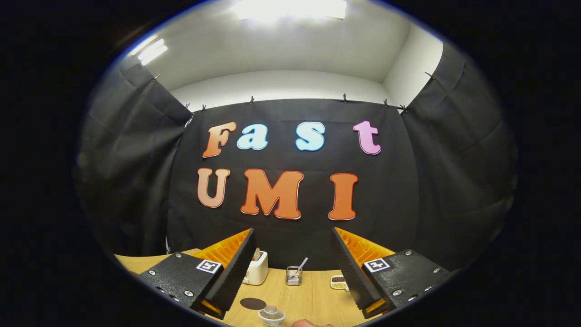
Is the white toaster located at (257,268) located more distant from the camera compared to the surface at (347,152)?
no
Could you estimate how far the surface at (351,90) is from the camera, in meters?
1.518m
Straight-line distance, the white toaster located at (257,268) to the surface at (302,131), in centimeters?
88.8cm
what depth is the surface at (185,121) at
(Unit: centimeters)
112.8cm
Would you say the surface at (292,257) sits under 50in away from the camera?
yes
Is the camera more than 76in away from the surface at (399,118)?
no
